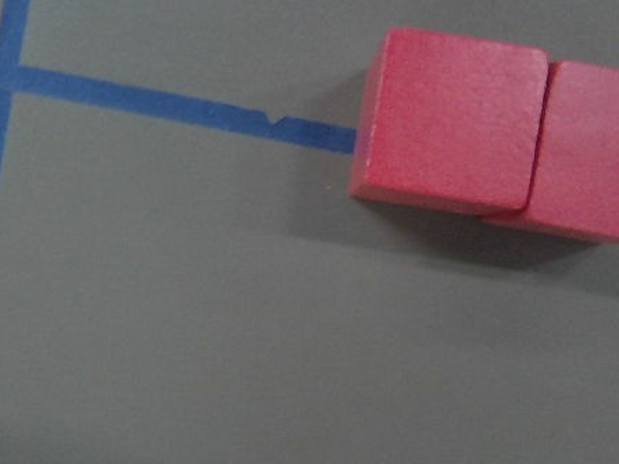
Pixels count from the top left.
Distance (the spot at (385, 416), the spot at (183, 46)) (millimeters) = 161
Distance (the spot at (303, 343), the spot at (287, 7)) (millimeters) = 128
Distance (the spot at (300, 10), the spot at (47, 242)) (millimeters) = 130
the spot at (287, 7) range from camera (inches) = 10
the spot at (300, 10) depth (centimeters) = 24
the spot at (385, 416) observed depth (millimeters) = 249
